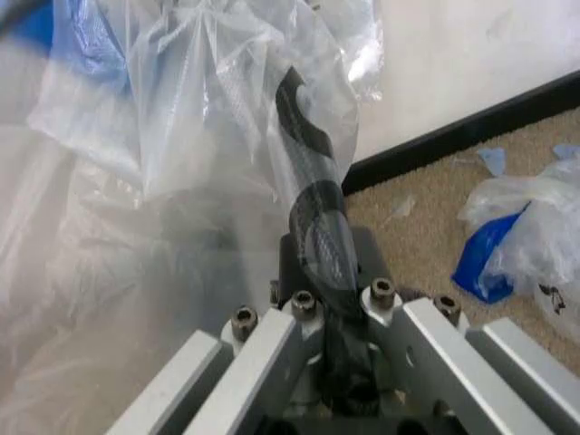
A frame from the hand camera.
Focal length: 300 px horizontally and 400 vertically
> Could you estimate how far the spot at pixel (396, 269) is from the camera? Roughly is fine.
about 46 cm
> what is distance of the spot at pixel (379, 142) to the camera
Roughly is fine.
about 51 cm
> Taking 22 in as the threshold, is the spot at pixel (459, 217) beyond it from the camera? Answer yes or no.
no
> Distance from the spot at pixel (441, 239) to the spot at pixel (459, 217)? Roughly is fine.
about 5 cm
